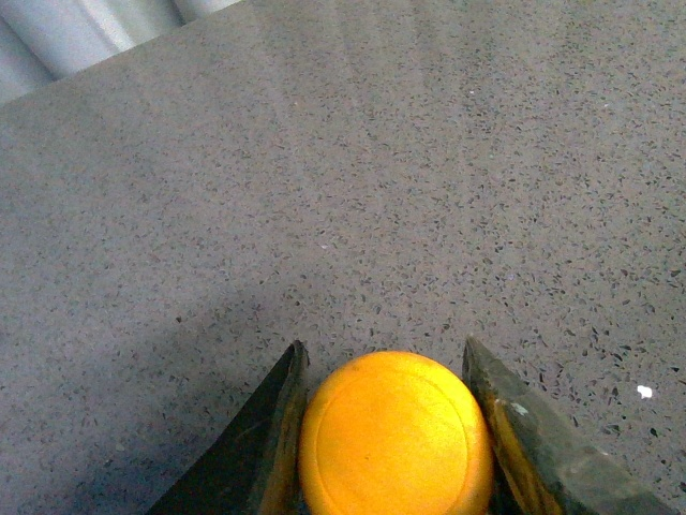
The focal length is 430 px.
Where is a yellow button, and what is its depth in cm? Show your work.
Position in the image: (393, 437)
Endpoints: (301, 432), (487, 432)
Apparent size = 487 − 301 = 186 px
Actual size ≈ 3.3 cm
Distance from the camera = focal length × actual size / apparent size = 430 × 3.3 / 186 = 7.6 cm
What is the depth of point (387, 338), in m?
0.166
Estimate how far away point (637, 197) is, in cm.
18.0
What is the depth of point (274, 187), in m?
0.235
